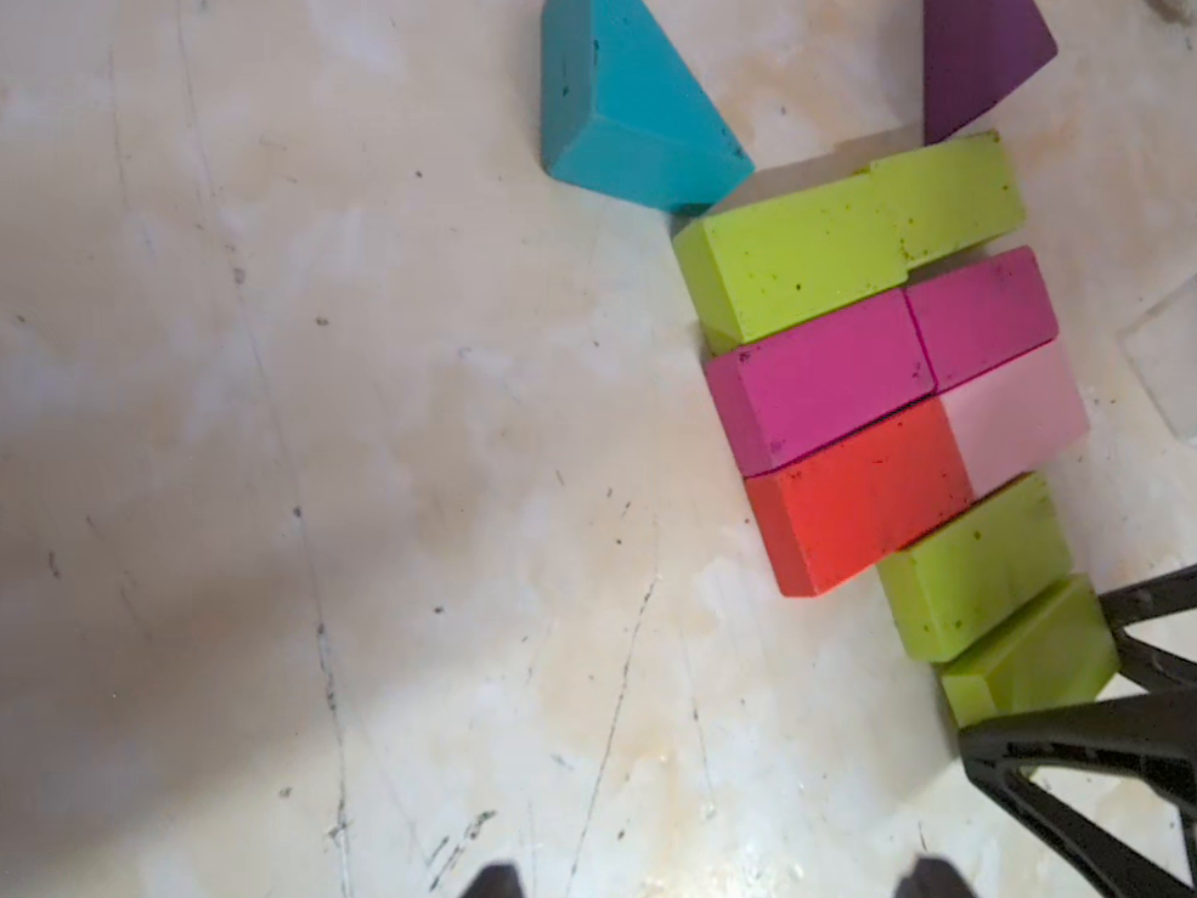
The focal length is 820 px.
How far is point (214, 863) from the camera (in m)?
0.14
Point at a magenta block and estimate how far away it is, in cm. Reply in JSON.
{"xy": [839, 370], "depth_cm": 20.7}
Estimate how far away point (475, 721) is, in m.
0.16
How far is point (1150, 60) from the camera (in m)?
0.34
